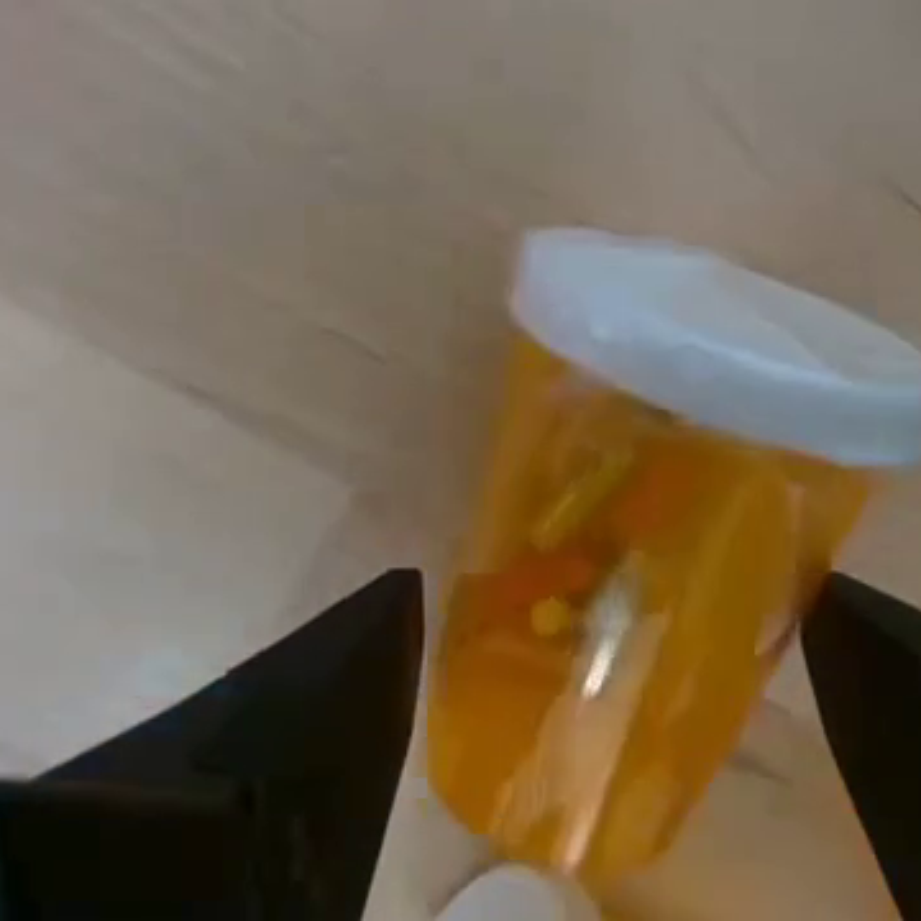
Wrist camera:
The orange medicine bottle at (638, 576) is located 1 cm from the end effector's fingertips.
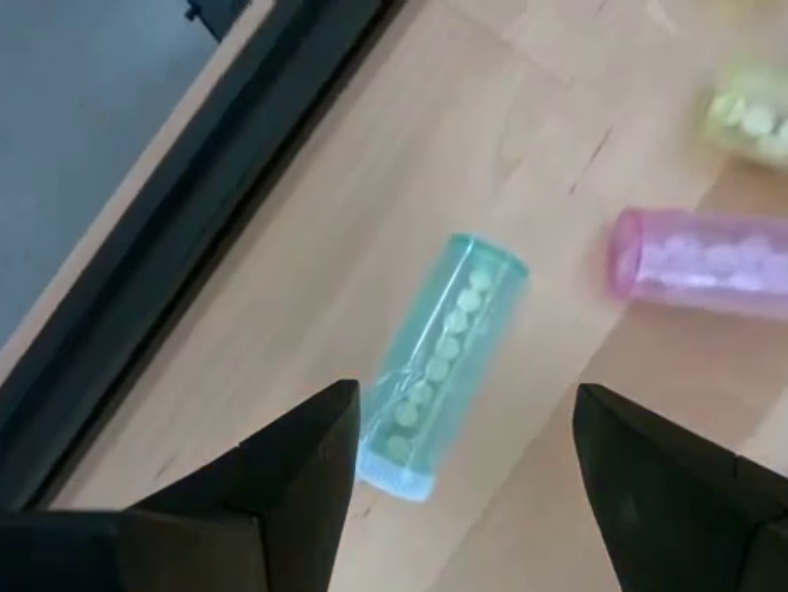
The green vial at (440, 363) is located 4 cm from the end effector's fingertips.
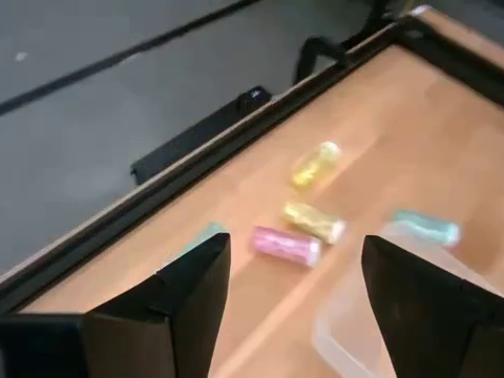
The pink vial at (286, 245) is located 21 cm from the end effector's fingertips.
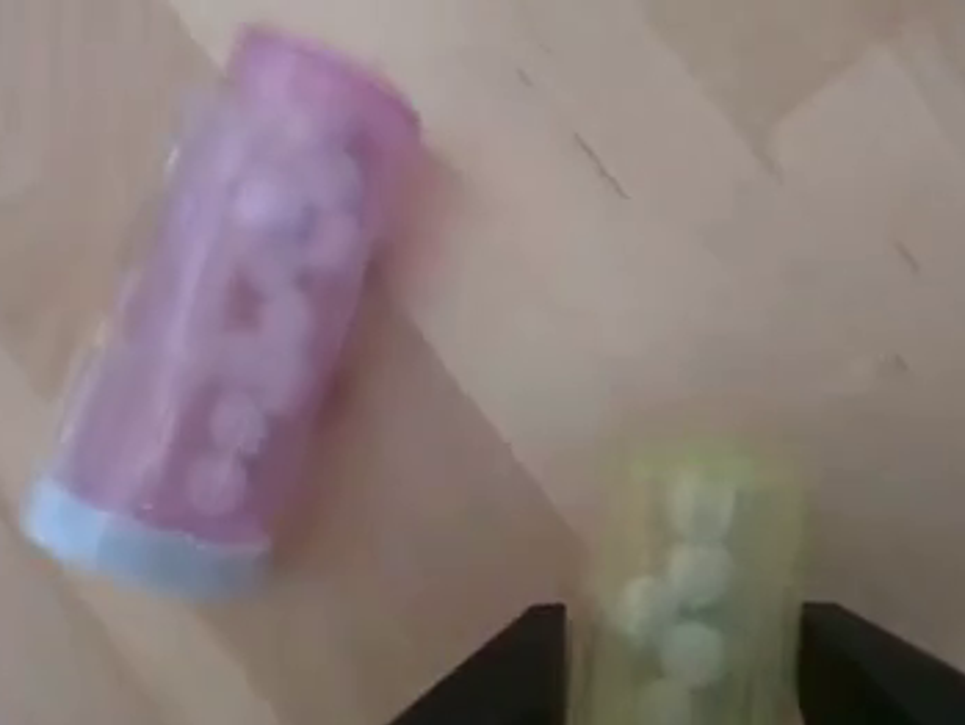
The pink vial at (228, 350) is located 6 cm from the end effector's fingertips.
